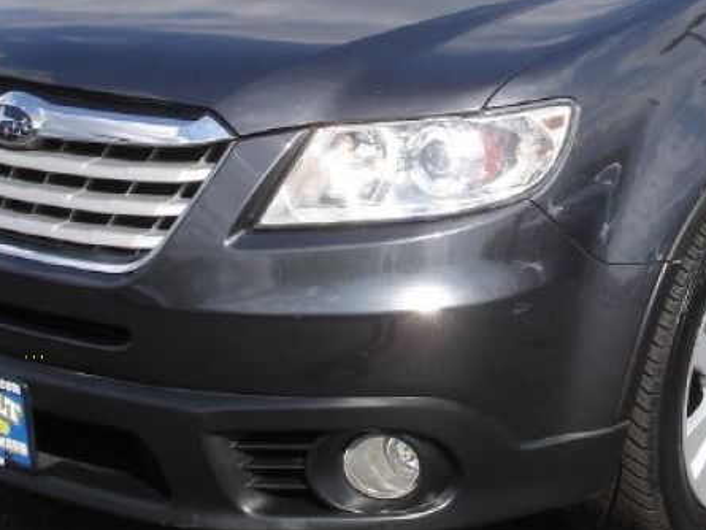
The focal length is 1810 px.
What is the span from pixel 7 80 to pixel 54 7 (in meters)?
0.27

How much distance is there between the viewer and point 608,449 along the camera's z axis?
3243 mm

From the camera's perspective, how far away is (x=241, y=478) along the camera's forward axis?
10.4 feet

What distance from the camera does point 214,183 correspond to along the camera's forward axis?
3.07 meters

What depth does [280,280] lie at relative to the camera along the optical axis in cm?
302

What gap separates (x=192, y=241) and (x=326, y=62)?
1.32 feet

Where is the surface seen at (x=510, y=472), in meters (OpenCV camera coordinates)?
(0.27, 0.36, 3.17)

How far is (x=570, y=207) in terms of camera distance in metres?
3.09

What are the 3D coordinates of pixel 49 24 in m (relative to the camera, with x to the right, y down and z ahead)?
(-0.57, -0.45, 3.45)

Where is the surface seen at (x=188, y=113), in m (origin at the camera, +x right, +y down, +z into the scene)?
(-0.28, -0.26, 3.12)

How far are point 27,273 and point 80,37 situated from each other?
1.54 feet

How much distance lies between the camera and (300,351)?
3024mm

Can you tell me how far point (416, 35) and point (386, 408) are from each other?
69 cm

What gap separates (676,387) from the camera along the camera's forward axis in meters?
3.33

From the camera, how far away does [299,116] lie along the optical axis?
3.08m

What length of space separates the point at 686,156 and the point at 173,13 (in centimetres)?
101

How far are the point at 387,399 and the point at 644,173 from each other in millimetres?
625

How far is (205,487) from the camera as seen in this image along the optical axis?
3.16 meters
